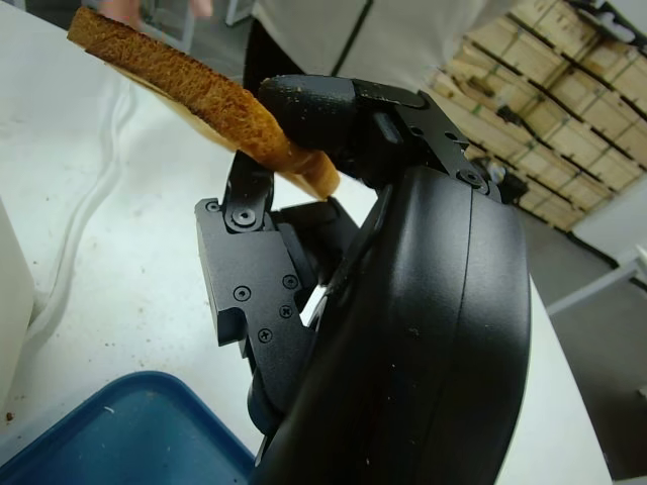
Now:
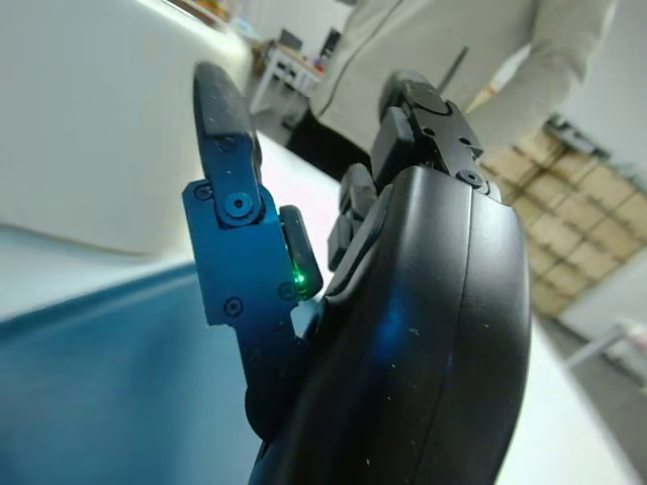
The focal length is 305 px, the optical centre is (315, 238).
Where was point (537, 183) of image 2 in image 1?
[565, 82]
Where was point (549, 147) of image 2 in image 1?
[583, 36]
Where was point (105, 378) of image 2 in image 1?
out of view
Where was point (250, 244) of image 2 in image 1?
moved
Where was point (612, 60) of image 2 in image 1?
out of view
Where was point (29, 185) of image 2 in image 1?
out of view
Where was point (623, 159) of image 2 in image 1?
out of view
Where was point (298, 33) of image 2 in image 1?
out of view
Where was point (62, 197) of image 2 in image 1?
out of view
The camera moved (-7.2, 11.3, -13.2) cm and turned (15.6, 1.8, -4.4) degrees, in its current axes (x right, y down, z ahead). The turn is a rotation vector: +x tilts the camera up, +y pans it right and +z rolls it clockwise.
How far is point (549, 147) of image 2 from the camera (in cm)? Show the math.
Same point in image 1: (583, 36)
Lens distortion: too large to triangulate
Depth by eye: about 265.4 cm
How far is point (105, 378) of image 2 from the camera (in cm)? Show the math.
Same point in image 1: out of view, so can't triangulate
Depth by eye: about 15.6 cm
